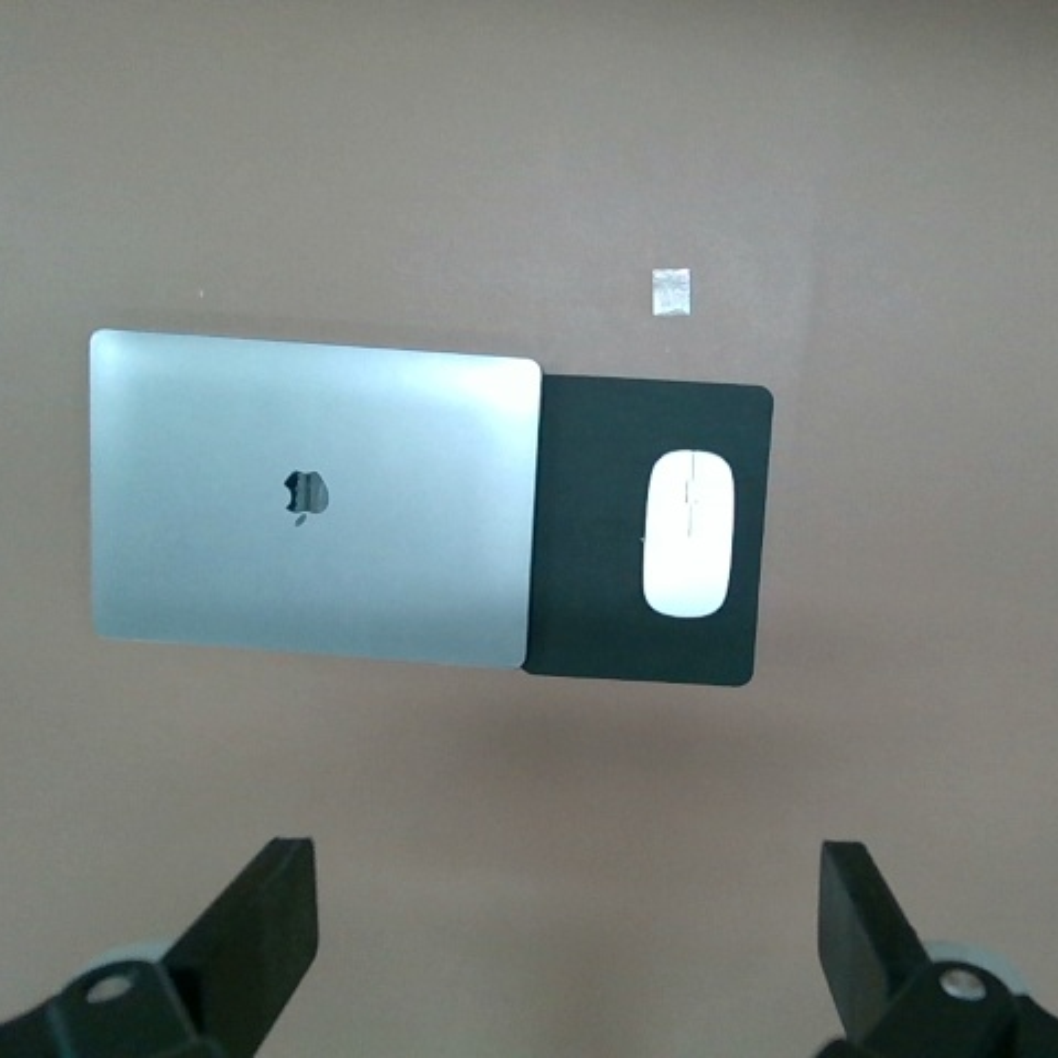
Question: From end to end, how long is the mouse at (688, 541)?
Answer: 11.4cm

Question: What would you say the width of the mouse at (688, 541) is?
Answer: 5.8cm

